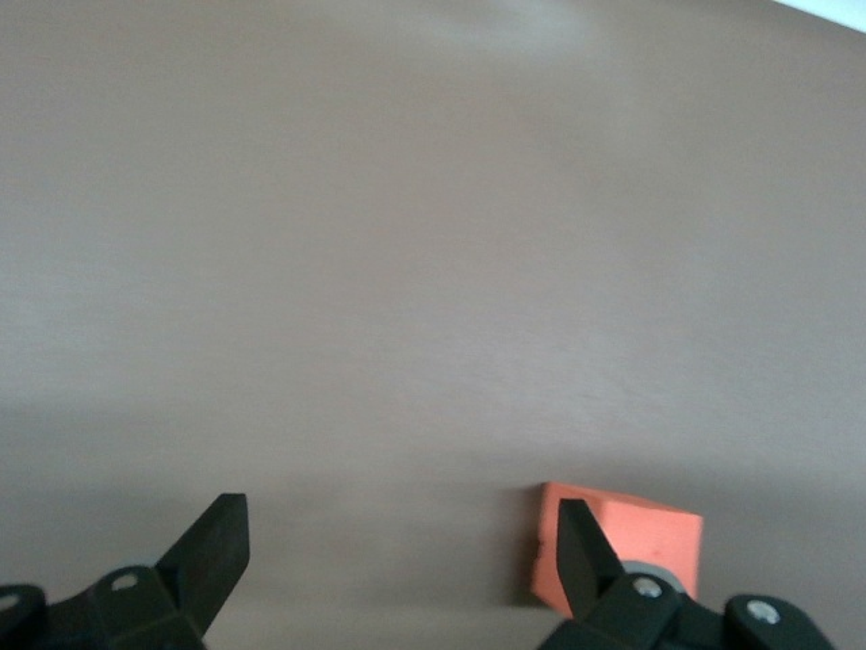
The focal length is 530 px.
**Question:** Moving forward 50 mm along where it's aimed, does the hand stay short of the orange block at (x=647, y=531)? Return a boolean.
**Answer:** true

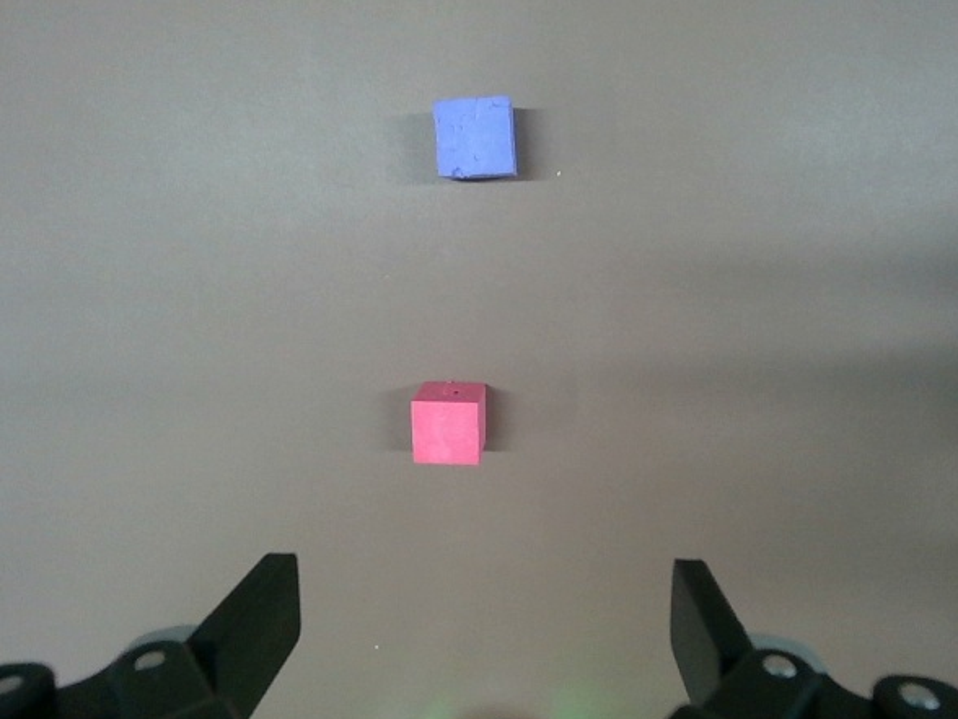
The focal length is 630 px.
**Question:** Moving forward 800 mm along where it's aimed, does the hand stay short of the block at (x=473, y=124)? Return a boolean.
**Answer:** false

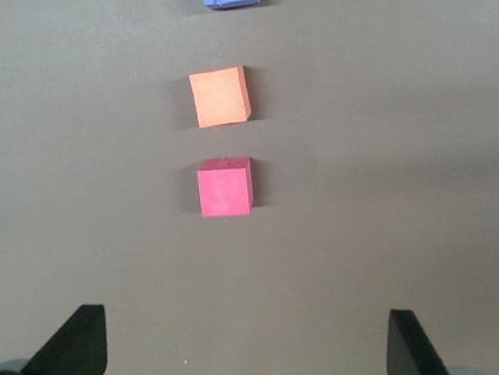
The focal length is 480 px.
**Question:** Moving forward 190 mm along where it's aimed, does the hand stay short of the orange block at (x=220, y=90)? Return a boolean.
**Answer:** true

